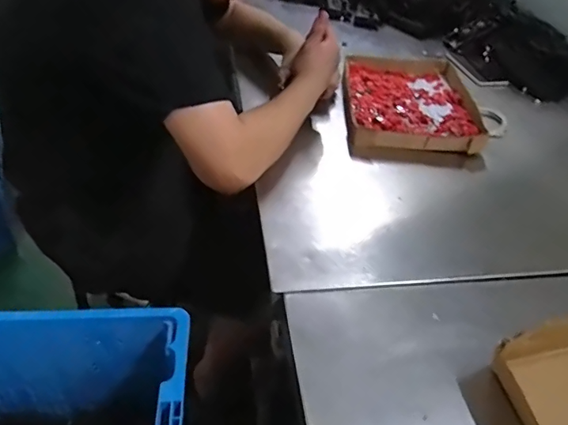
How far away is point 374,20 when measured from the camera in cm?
125.1

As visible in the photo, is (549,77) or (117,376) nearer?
(117,376)

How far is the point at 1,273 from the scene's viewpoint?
4.873 ft

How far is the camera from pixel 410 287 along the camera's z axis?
55.6 centimetres

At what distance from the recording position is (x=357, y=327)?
1.691 feet

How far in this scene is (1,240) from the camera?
4.679ft

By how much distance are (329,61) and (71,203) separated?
51.9 cm

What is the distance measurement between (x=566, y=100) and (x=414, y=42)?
39.3 cm

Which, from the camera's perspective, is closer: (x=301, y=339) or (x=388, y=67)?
(x=301, y=339)

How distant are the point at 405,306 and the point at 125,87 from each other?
590 mm

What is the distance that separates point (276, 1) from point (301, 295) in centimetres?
112.2

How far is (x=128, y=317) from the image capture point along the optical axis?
0.728 m

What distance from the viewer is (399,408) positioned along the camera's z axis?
1.464 feet

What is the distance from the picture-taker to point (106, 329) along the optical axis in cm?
73.8

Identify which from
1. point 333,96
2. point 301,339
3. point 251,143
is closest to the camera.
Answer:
point 301,339

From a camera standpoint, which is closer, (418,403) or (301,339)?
(418,403)

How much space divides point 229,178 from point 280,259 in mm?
137

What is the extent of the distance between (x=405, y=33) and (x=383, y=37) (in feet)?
0.189

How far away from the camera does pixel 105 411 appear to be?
78.0 centimetres

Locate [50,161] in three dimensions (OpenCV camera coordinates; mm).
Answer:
(-402, -88, 808)

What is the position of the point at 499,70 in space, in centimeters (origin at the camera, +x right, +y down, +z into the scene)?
(49.9, -32.9, 108.7)

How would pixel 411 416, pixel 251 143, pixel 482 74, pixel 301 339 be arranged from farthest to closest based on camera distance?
pixel 482 74 > pixel 251 143 > pixel 301 339 > pixel 411 416

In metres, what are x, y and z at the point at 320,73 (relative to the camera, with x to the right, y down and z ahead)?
(0.059, -0.226, 0.759)
